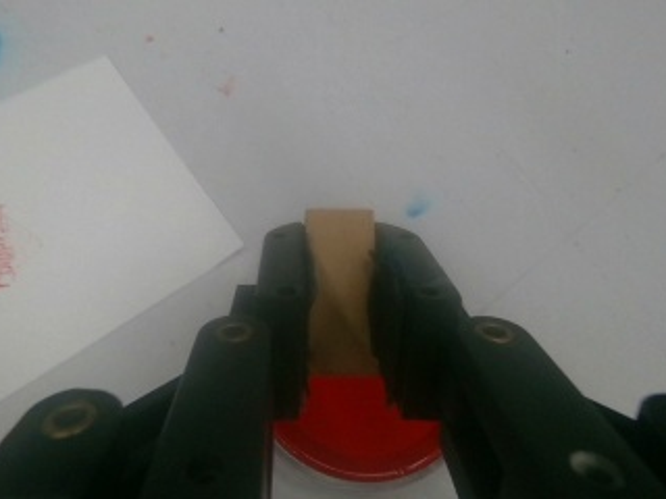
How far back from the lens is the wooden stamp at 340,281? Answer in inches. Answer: 4 inches
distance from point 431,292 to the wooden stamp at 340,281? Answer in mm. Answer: 25 millimeters
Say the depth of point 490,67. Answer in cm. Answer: 22 centimeters
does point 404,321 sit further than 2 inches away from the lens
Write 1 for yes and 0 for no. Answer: 1
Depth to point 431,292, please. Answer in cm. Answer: 8 centimeters
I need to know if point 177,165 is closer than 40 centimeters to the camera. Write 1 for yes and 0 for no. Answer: 1
